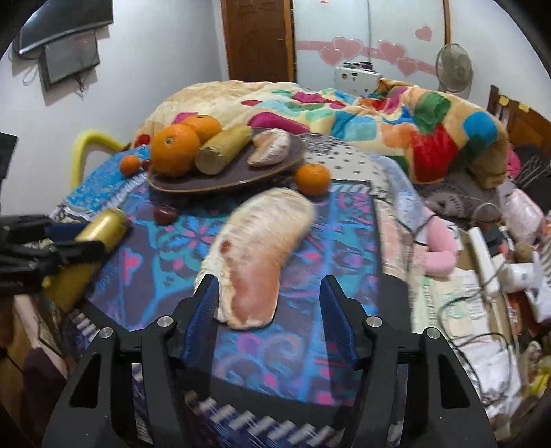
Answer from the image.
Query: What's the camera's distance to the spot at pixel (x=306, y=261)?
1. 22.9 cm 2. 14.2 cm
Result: 2. 14.2 cm
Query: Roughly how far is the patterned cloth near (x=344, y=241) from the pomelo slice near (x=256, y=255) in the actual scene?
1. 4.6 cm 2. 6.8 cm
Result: 2. 6.8 cm
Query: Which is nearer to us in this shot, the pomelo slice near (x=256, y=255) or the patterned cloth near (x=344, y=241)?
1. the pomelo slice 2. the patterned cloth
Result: 1. the pomelo slice
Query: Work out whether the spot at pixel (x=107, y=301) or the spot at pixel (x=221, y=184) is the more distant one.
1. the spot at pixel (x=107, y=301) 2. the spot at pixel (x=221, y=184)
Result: 2. the spot at pixel (x=221, y=184)
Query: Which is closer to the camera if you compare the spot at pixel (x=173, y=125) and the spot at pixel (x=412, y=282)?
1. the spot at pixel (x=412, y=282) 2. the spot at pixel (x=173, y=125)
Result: 2. the spot at pixel (x=173, y=125)
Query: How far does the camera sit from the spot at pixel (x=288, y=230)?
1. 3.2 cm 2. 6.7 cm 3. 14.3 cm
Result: 3. 14.3 cm
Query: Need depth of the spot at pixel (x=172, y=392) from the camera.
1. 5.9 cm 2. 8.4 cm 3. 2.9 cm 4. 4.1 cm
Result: 4. 4.1 cm
